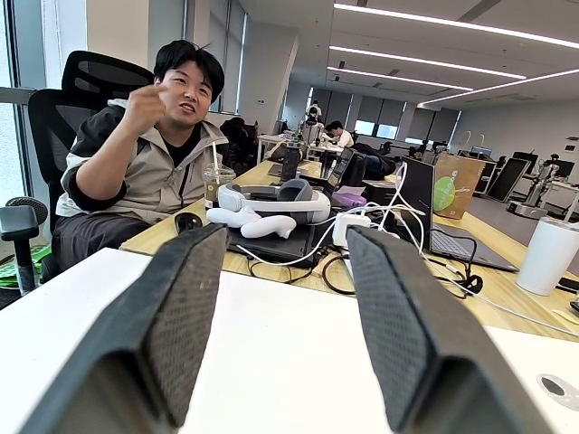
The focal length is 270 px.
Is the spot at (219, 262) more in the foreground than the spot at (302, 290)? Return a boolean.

true

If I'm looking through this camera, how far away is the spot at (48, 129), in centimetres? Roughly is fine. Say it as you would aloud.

ninety-one centimetres

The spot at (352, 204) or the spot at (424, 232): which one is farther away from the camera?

the spot at (352, 204)

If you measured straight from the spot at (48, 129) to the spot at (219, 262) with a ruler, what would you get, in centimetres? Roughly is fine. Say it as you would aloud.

one hundred seventeen centimetres

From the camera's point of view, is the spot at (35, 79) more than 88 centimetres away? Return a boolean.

true

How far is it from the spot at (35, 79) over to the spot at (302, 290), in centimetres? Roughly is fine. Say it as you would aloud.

one hundred sixty-two centimetres

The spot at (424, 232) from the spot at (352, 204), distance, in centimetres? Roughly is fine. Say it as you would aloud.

thirty-six centimetres

